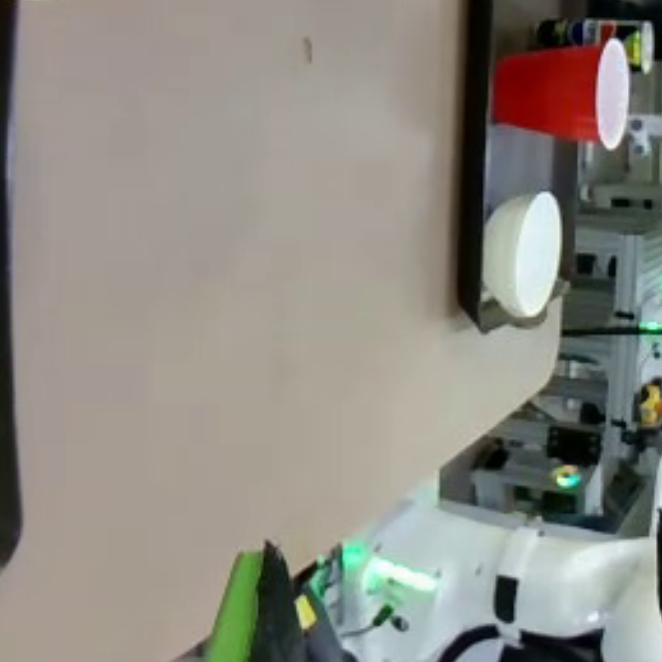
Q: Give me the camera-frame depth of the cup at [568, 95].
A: 31.3 inches
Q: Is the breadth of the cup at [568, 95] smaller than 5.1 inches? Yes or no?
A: Yes
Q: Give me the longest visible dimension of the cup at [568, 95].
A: 5.0 inches
